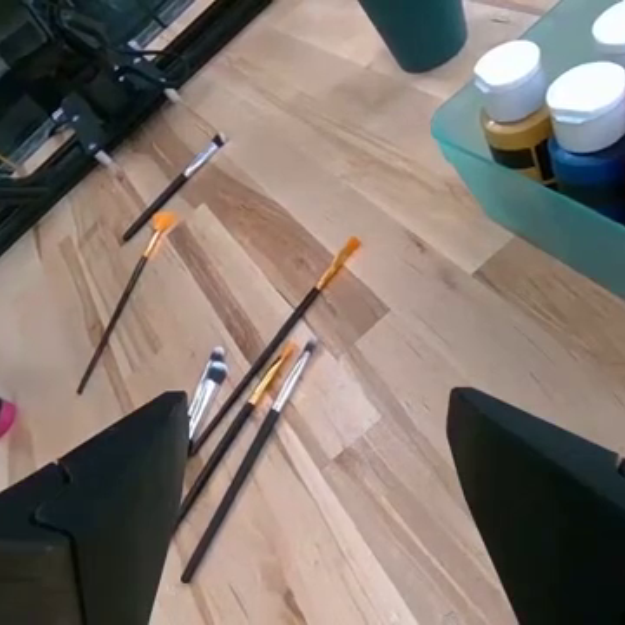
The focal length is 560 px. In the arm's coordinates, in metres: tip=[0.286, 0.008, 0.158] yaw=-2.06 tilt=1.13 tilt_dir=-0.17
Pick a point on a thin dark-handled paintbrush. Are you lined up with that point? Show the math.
Thin dark-handled paintbrush: at (351, 249)
Where the gripper would land, going straight down: (542, 580)
Gap right in the image ≈ -0.060 m
Gap up in the image ≈ 0.207 m
Image right, in the arm's axes = (cos(yaw), sin(yaw)) = (cos(-2.06), sin(-2.06)) = (-0.470, -0.883)
Image up, in the arm's axes = (-sin(yaw), cos(yaw)) = (0.883, -0.470)
Move = gap right × image right + gap up × image up = -0.060 × (-0.470, -0.883) + 0.207 × (0.883, -0.470) = (0.211, -0.044) m
Target = tip + move = (0.286, 0.008) + (0.211, -0.044) = (0.497, -0.036) m
Distance to move = √(0.211² + (-0.044)²) = 0.216 m
Lined up (within 0.02 m)? 0.216 ≥ 0.02, so no
